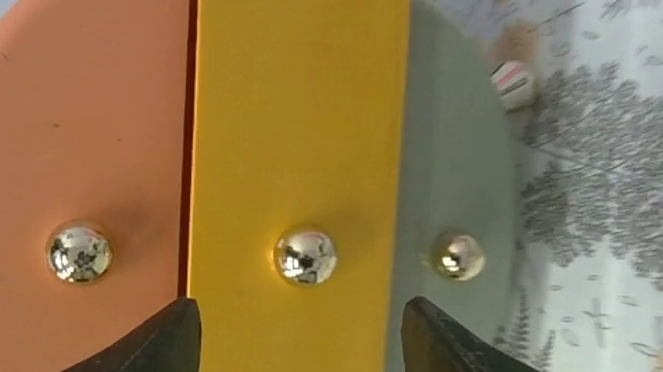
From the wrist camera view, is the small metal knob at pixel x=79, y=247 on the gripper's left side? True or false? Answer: True.
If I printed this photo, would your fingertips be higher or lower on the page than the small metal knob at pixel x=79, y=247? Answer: In the photo, the fingertips appear lower than the small metal knob at pixel x=79, y=247.
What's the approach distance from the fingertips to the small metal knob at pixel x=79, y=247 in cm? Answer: The small metal knob at pixel x=79, y=247 is 4 cm ahead.
